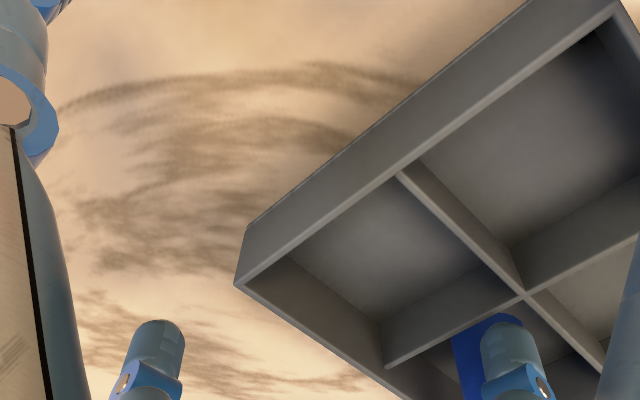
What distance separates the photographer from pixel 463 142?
16.0cm

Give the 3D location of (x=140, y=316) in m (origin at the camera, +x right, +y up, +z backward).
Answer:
(-0.080, -0.052, -0.219)

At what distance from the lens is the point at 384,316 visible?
0.691ft

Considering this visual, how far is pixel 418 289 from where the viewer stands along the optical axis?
0.657ft

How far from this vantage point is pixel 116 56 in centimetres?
14.9

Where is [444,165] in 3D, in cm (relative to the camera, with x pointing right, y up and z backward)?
(4.2, 1.2, -16.5)

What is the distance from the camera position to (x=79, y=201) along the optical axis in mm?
182

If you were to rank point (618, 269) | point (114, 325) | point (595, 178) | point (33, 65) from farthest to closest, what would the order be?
1. point (114, 325)
2. point (618, 269)
3. point (595, 178)
4. point (33, 65)

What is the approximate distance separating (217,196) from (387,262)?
0.228 ft

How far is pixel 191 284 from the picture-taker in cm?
20.6

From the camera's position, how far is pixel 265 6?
0.139 meters

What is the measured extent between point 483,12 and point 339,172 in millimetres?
61

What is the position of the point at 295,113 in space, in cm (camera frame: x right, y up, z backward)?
(-0.8, 2.8, -15.9)

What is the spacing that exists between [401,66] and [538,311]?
0.321 feet

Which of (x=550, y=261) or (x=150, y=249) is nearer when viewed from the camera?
(x=550, y=261)

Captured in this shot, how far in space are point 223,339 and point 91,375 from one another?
0.250 feet

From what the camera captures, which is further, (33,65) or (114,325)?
(114,325)

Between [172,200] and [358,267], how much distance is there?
0.075m

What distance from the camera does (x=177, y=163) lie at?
171 millimetres

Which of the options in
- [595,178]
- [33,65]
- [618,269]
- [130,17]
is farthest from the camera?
[618,269]

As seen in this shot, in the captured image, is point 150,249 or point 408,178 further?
point 150,249

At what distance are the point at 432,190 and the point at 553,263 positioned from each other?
5.2 centimetres

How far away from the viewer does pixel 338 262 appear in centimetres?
19.3
